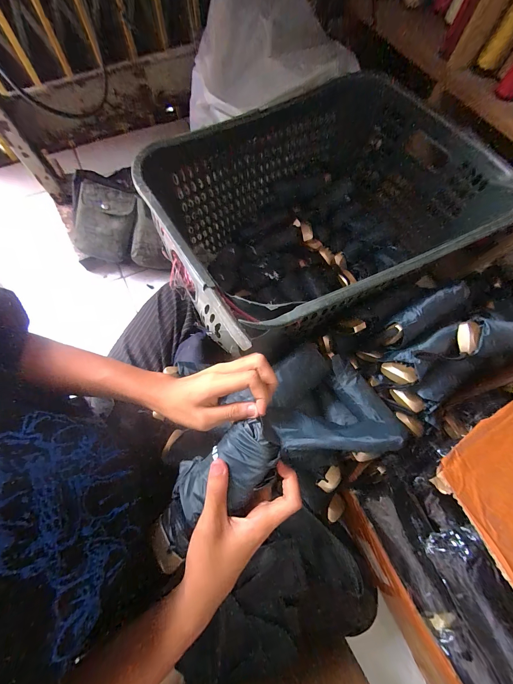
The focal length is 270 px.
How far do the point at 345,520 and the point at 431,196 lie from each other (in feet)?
2.092

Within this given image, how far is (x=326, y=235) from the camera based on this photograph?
671 mm

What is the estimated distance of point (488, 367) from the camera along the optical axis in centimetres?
47.9

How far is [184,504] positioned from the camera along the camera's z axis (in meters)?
0.273

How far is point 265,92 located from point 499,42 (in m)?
0.426

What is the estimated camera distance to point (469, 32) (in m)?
0.486

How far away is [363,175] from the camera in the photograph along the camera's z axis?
0.624 meters

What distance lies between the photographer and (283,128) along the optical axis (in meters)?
0.541

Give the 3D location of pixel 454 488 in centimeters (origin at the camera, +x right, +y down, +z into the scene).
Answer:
(19.9, 14.7, 27.2)

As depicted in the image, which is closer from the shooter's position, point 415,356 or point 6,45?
point 415,356

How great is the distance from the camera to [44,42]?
685 millimetres

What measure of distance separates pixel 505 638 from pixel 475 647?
0.042 meters

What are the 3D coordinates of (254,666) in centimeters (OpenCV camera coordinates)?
(-0.2, 42.3, 35.3)

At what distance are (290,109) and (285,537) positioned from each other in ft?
2.424

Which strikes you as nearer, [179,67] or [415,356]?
[415,356]

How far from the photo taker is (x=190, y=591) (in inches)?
9.12

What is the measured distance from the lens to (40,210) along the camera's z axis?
88.2cm

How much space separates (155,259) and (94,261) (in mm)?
176

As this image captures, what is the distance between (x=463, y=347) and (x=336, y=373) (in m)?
0.186

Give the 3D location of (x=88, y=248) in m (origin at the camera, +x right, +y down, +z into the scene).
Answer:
(-0.402, -0.225, 0.661)

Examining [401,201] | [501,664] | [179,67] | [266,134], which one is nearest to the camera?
[501,664]

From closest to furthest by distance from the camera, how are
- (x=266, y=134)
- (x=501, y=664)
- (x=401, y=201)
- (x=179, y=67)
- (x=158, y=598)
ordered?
1. (x=158, y=598)
2. (x=501, y=664)
3. (x=266, y=134)
4. (x=401, y=201)
5. (x=179, y=67)

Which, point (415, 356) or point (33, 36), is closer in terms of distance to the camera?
point (415, 356)
